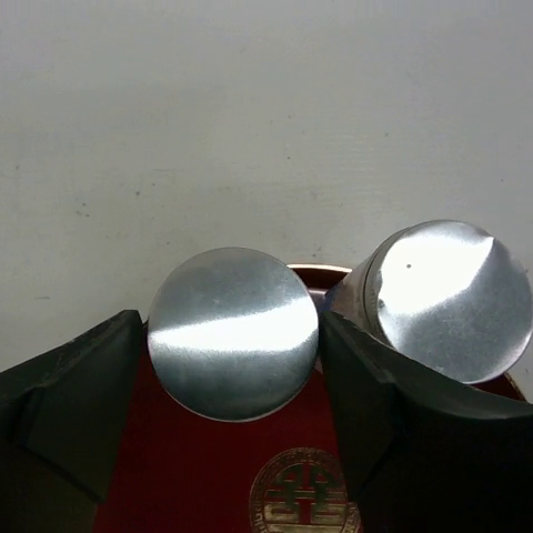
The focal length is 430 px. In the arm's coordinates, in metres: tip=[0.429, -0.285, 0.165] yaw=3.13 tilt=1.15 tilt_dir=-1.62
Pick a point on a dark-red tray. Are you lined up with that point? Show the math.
Dark-red tray: at (172, 468)
Going straight down, the gripper lands at: (227, 321)
Offset right in the picture ~ -0.029 m
Offset up in the picture ~ -0.070 m
Picture right, in the arm's axes = (cos(yaw), sin(yaw)) = (cos(3.13), sin(3.13)) = (-1.000, 0.012)
Picture up, in the arm's axes = (-sin(yaw), cos(yaw)) = (-0.012, -1.000)
Move = offset right * picture right + offset up * picture up = -0.029 * (-1.000, 0.012) + (-0.070) * (-0.012, -1.000) = (0.030, 0.070) m
Target = tip + move = (0.429, -0.285) + (0.030, 0.070) = (0.459, -0.215) m
Length of the move = sqrt(0.030**2 + 0.070**2) = 0.076 m
Lined up (within 0.02 m)? 0.076 >= 0.02, so no
